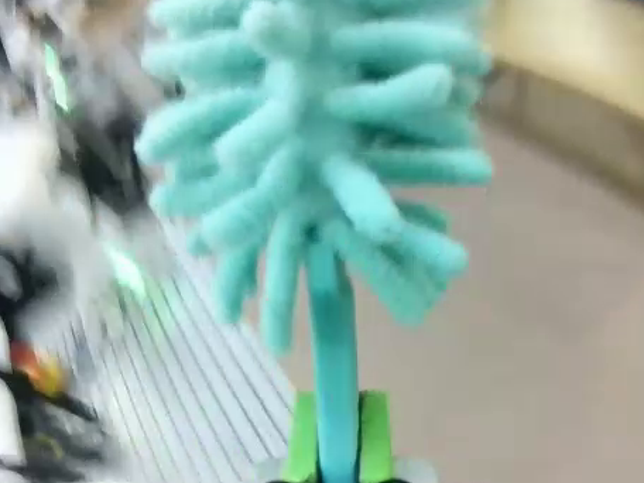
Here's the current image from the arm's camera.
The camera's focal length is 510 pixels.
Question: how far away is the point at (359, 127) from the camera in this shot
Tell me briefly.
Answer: 9.9 centimeters, roughly.

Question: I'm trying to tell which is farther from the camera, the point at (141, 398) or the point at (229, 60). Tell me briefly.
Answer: That's the point at (141, 398).

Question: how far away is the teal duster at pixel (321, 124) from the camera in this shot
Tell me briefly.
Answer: That's 9.7 centimeters.

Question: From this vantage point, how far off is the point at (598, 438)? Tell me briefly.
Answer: Around 39.2 centimeters.

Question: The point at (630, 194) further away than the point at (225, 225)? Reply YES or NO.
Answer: YES

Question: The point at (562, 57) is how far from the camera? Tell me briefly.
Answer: 45.9 centimeters or so.

